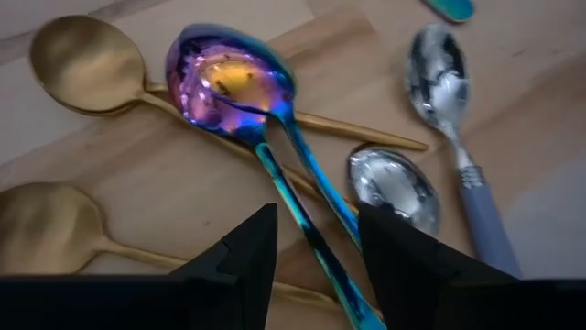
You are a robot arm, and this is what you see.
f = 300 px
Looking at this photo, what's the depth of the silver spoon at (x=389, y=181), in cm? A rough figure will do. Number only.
14
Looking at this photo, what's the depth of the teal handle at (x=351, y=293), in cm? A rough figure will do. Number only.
13
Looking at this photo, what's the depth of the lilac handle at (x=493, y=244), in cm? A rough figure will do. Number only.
14
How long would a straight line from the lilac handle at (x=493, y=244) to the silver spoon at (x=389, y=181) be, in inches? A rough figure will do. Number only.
2
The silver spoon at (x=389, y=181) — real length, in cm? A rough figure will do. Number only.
5
